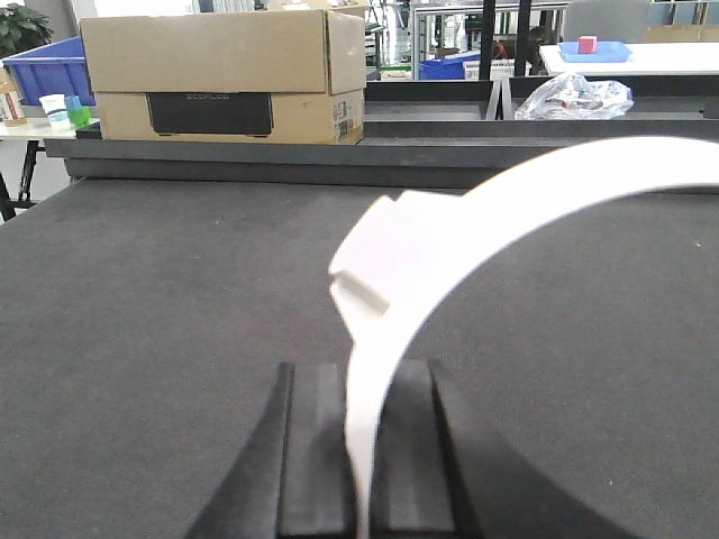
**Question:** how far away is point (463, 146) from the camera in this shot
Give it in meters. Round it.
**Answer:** Its depth is about 0.92 meters.

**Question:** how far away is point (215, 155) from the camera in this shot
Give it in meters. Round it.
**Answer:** Its depth is about 1.02 meters.

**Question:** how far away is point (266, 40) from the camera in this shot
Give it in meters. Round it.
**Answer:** Its depth is about 0.94 meters.

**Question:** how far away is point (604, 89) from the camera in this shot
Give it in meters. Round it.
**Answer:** Its depth is about 1.54 meters.

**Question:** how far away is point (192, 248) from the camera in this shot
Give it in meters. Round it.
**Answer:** Its depth is about 0.83 meters.

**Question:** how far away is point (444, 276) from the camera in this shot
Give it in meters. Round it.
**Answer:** Its depth is about 0.09 meters.

